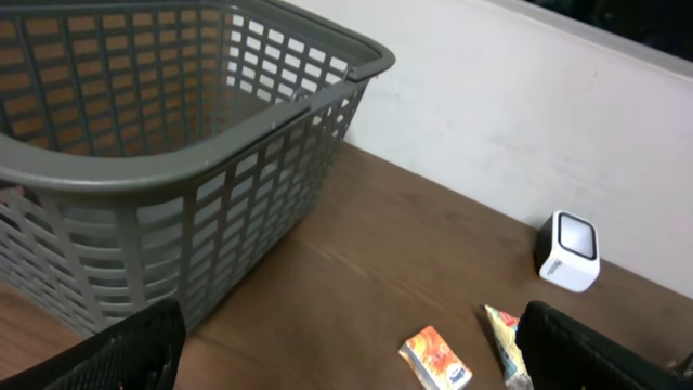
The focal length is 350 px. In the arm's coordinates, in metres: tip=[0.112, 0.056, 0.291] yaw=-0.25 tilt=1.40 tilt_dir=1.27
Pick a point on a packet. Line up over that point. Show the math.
Packet: pixel (504, 323)
Spot straight below the gripper: below the image
Offset right in the image ≈ 0.286 m
Offset up in the image ≈ 0.211 m
Image right, in the arm's axes = (cos(yaw), sin(yaw)) = (cos(-0.25), sin(-0.25)) = (0.969, -0.247)
Image up, in the arm's axes = (-sin(yaw), cos(yaw)) = (0.247, 0.969)
Move = offset right × image right + offset up × image up = 0.286 × (0.969, -0.247) + 0.211 × (0.247, 0.969) = (0.329, 0.134) m
New position = tip + move = (0.112, 0.056) + (0.329, 0.134) = (0.441, 0.190) m
Distance to move = √(0.329² + 0.134²) = 0.355 m
Lined up before moving (within 0.02 m)? 0.355 ≥ 0.02, so no
